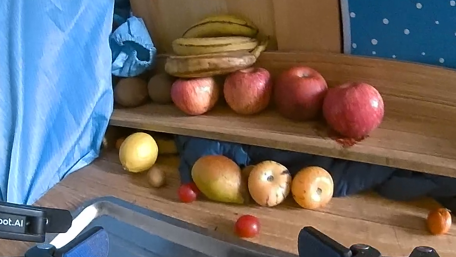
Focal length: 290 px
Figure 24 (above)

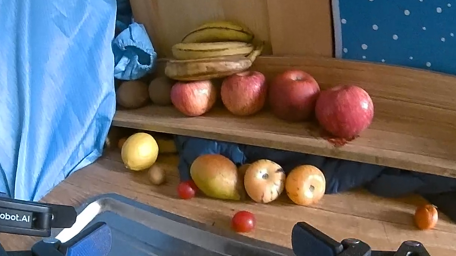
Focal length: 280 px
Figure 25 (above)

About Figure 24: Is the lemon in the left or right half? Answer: left
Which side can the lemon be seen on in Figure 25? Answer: left
